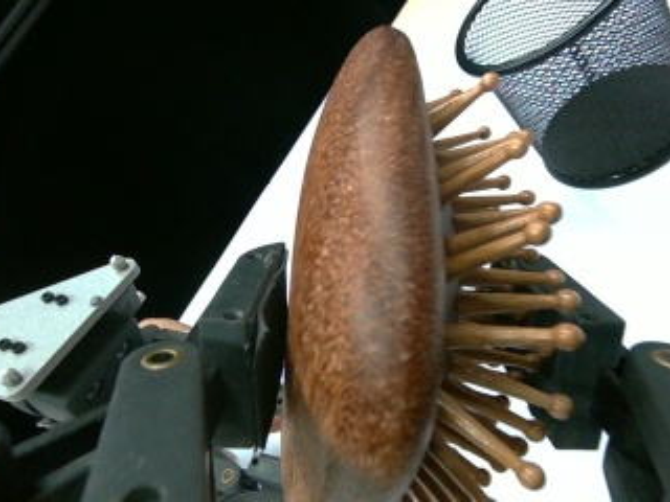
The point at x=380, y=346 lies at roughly 2.2 inches from the camera.
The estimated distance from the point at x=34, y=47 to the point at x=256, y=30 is 21.7 inches.
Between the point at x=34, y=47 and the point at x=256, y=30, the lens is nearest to the point at x=34, y=47.
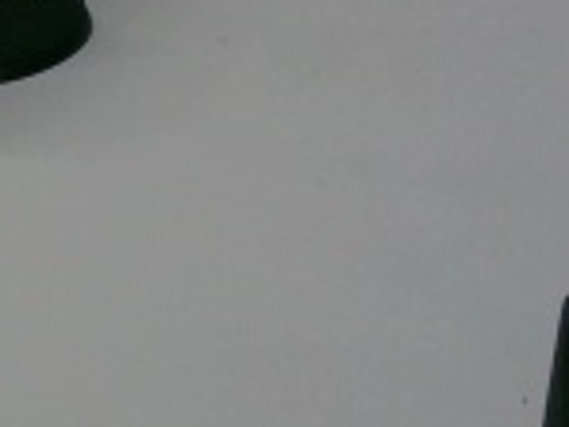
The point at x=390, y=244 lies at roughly 9.9 inches from the camera.
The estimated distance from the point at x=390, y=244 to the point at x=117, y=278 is 3.2 inches.
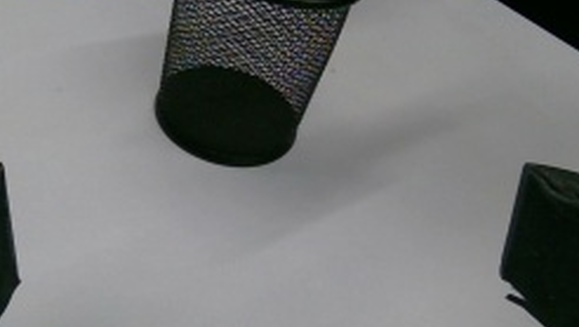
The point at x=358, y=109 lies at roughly 13.5 inches from the camera.
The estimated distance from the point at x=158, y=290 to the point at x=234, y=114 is 3.7 inches.
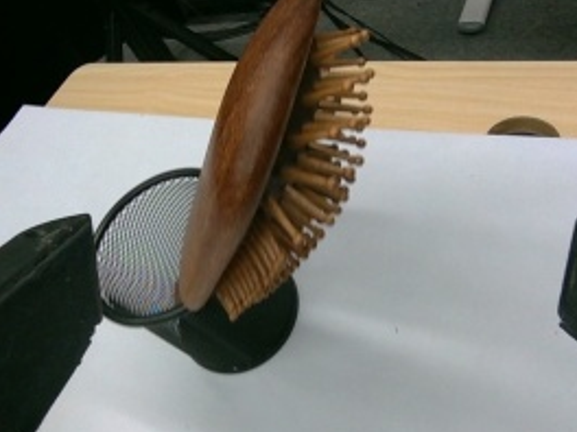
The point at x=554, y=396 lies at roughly 9.1 inches from the camera.
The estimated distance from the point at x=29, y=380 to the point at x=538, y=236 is 10.8 inches.
